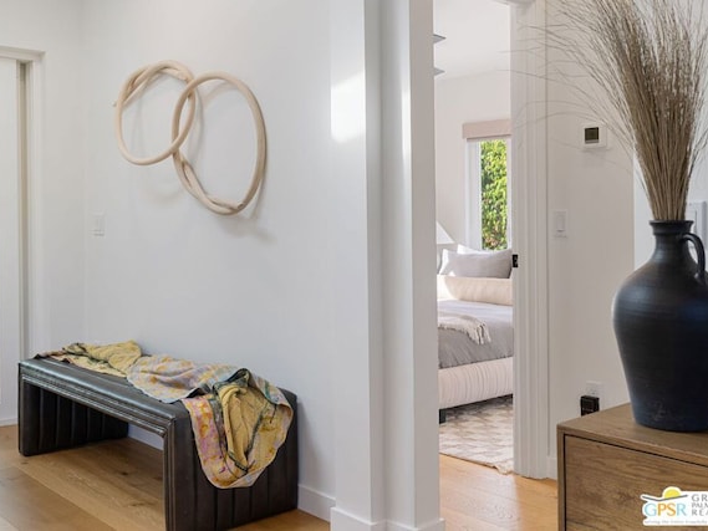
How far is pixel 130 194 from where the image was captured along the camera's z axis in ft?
12.8

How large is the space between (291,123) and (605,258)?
1.31m

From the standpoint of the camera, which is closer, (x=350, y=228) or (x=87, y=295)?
(x=350, y=228)

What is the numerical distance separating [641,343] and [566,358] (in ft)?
5.51

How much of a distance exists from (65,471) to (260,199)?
4.96ft

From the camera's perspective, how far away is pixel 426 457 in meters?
2.48

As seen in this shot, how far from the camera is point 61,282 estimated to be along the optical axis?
428 cm

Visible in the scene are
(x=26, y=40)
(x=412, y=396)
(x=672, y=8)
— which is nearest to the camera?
(x=672, y=8)

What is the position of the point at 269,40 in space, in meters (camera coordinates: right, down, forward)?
(-0.32, -0.85, 2.98)

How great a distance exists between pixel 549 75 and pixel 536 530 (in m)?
1.74

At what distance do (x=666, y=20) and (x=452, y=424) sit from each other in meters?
2.94

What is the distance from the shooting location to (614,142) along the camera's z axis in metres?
2.98

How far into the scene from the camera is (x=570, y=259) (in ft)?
10.3

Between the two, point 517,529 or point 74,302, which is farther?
point 74,302

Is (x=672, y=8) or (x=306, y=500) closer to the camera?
(x=672, y=8)

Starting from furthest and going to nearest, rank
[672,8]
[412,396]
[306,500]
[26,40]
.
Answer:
[26,40] → [306,500] → [412,396] → [672,8]

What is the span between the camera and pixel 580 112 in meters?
3.08

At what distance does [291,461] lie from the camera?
9.49ft

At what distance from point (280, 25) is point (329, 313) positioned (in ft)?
3.59

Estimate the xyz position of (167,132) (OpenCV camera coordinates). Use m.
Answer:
(-0.85, -0.61, 3.59)

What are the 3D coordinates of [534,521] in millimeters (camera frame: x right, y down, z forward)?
(640, 909, 2785)

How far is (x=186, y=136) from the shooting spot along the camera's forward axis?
3.29 metres

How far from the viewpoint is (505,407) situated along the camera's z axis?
4610 mm
